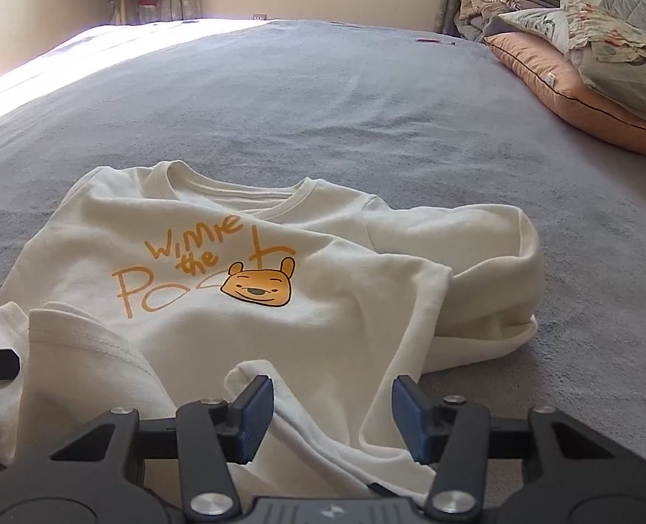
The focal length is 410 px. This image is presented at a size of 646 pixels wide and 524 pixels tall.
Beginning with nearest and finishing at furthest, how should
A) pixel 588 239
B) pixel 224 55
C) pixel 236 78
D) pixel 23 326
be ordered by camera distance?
pixel 23 326 < pixel 588 239 < pixel 236 78 < pixel 224 55

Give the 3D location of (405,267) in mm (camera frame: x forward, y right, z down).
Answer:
(243, 49, 3)

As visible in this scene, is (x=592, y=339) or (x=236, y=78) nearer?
(x=592, y=339)

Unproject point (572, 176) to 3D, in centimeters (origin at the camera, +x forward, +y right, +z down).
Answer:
(46.3, 32.7, -11.8)

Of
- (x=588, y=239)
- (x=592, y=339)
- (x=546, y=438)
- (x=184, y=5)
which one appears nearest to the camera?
(x=546, y=438)

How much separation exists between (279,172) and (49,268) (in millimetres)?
249

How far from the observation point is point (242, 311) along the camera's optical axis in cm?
23.2

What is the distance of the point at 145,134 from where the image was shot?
0.50 m

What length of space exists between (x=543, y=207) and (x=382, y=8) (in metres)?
2.18

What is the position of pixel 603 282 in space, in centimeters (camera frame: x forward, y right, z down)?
(31.1, 25.5, 1.5)

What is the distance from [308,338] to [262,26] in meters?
1.30

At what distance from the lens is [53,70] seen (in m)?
0.95

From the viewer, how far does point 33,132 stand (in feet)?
1.81

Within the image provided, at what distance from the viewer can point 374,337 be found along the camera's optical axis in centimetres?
23.4

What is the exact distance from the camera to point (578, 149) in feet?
1.80

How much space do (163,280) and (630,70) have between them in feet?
2.40

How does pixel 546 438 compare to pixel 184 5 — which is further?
pixel 184 5

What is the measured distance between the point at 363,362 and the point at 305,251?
9.6cm

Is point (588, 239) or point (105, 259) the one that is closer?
point (105, 259)

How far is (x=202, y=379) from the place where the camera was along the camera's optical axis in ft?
0.62

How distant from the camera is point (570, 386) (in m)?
0.23

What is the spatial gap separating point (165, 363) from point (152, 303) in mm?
83

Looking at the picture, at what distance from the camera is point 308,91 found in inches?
25.21
